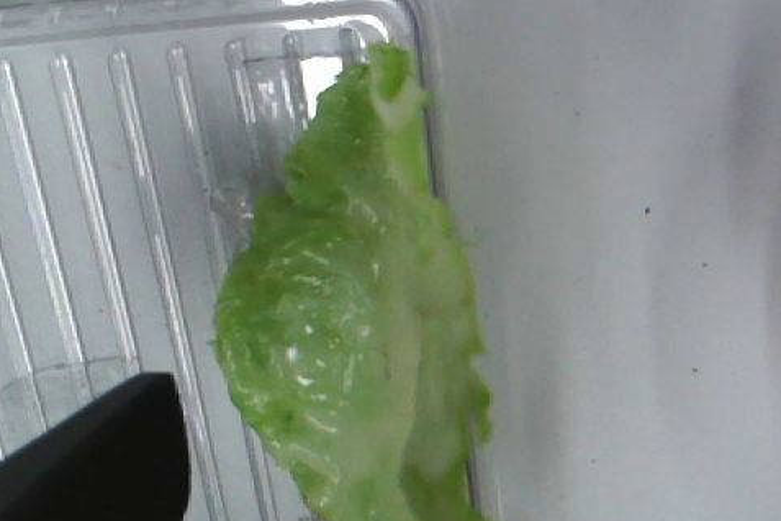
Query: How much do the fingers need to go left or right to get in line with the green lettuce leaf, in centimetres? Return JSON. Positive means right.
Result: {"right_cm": -2.7}
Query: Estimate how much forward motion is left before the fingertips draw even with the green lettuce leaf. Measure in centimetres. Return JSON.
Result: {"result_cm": 3.7}
